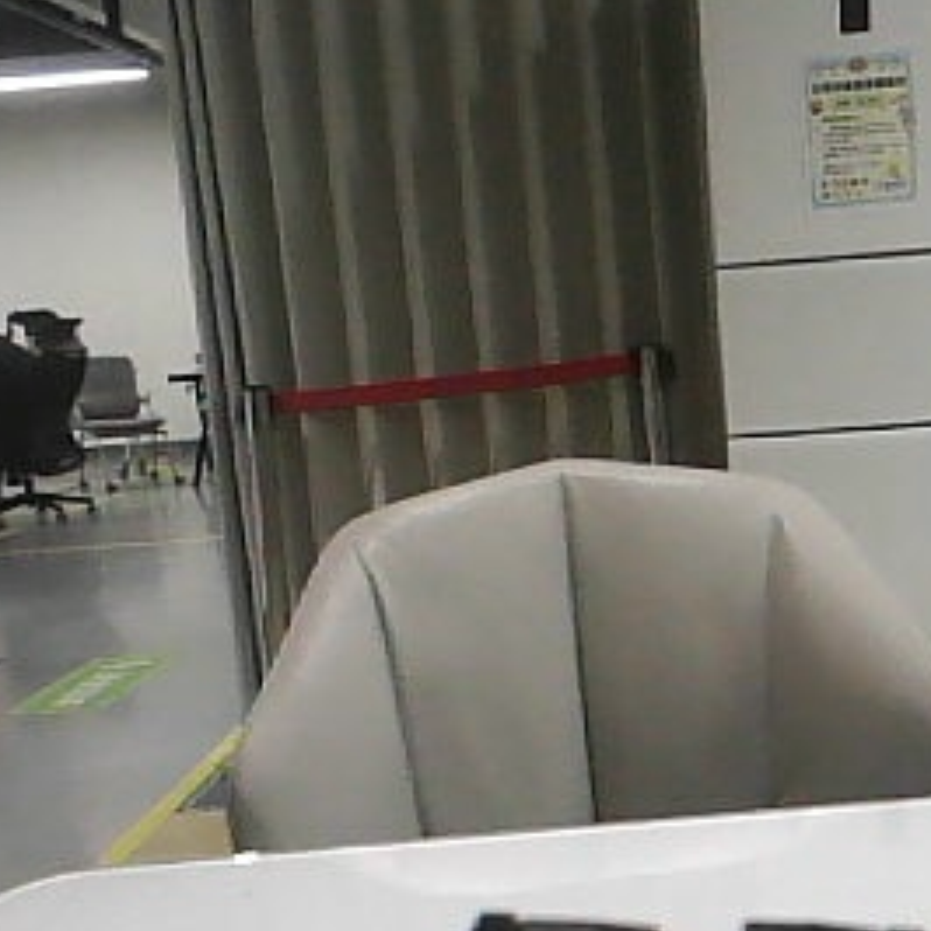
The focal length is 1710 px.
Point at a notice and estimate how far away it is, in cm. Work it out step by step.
Position in the image: (859, 99)
Edges: (858, 58), (865, 202)
Span in the image = sqrt((865 - 858)^2 + (202 - 58)^2) = 144 px
Real span: about 25.7 cm
Distance = focal length * real span / span in the image = 1710 * 25.7 / 144 = 305.2 cm
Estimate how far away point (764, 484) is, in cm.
125.2
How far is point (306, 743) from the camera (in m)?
1.089
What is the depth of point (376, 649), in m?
1.155
